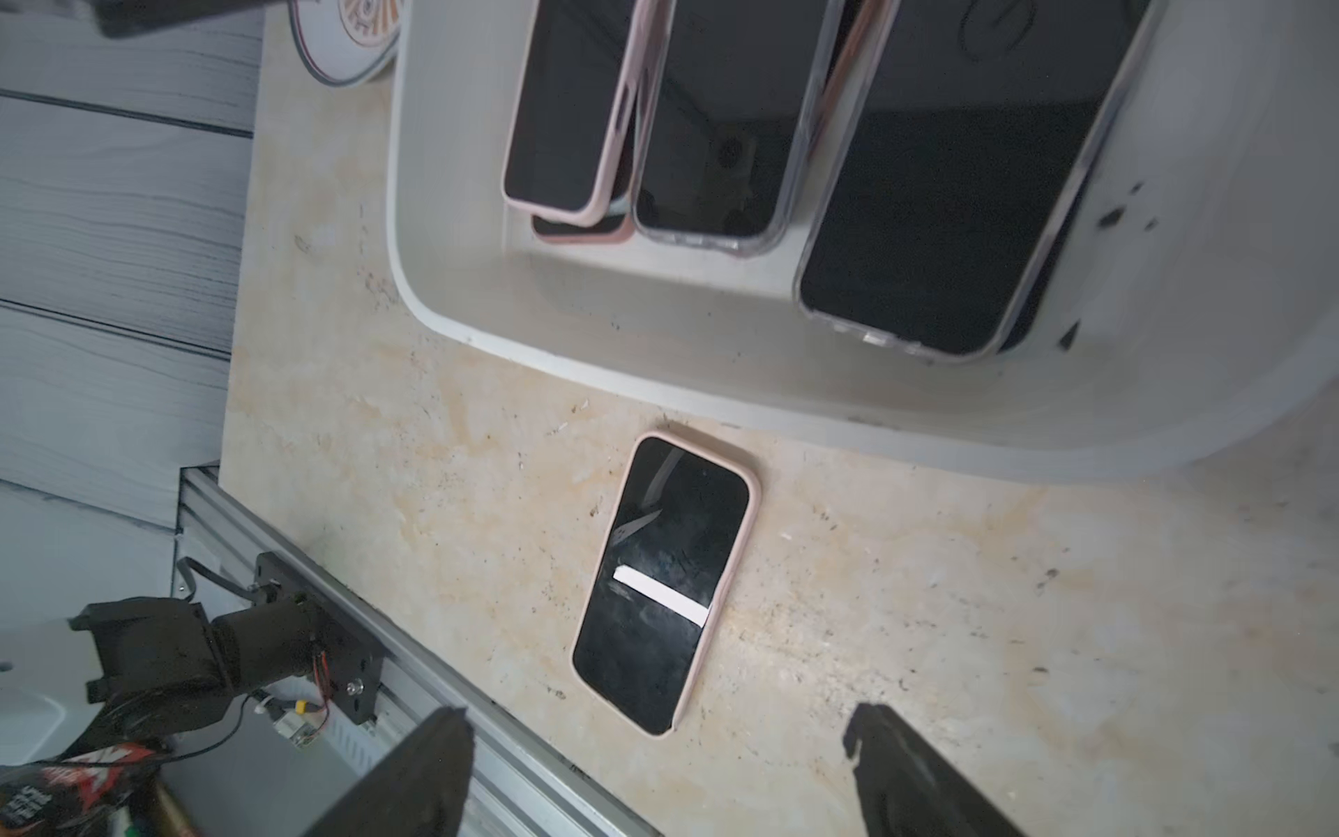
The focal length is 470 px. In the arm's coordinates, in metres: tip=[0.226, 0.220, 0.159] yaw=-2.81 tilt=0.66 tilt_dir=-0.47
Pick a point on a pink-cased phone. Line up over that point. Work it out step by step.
Pink-cased phone: at (713, 457)
Spot straight below the gripper: (811, 553)
Error right in the image ≈ -0.046 m
Error up in the image ≈ 0.041 m
Image right, in the arm's axes = (cos(yaw), sin(yaw)) = (cos(-2.81), sin(-2.81)) = (-0.946, -0.326)
Image up, in the arm's axes = (-sin(yaw), cos(yaw)) = (0.326, -0.946)
Move = error right × image right + error up × image up = -0.046 × (-0.946, -0.326) + 0.041 × (0.326, -0.946) = (0.057, -0.024) m
Target = tip + move = (0.226, 0.220) + (0.057, -0.024) = (0.283, 0.196) m
Distance to move = √(0.057² + (-0.024)²) = 0.062 m
Lined up before the move (within 0.02 m)? 0.062 ≥ 0.02, so no
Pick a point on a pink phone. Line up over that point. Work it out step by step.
Pink phone: at (681, 524)
Spot straight below the gripper: (811, 553)
Error right in the image ≈ -0.065 m
Error up in the image ≈ 0.008 m
Image right, in the arm's axes = (cos(yaw), sin(yaw)) = (cos(-2.81), sin(-2.81)) = (-0.946, -0.326)
Image up, in the arm's axes = (-sin(yaw), cos(yaw)) = (0.326, -0.946)
Move = error right × image right + error up × image up = -0.065 × (-0.946, -0.326) + 0.008 × (0.326, -0.946) = (0.064, 0.014) m
Target = tip + move = (0.226, 0.220) + (0.064, 0.014) = (0.290, 0.234) m
Distance to move = √(0.064² + 0.014²) = 0.066 m
Lined up before the move (within 0.02 m)? 0.066 ≥ 0.02, so no
